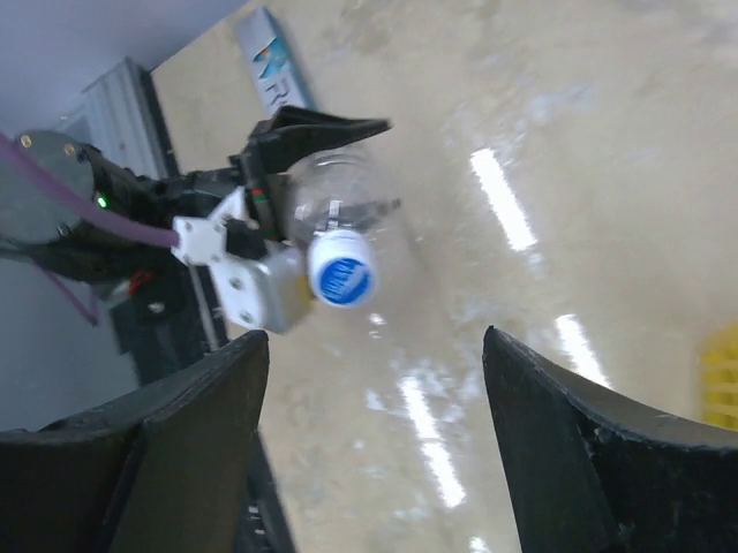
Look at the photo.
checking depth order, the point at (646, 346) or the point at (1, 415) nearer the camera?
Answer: the point at (646, 346)
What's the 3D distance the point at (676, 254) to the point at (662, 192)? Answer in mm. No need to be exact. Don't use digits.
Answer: fifty-seven millimetres
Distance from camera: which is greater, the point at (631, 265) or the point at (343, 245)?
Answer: the point at (631, 265)
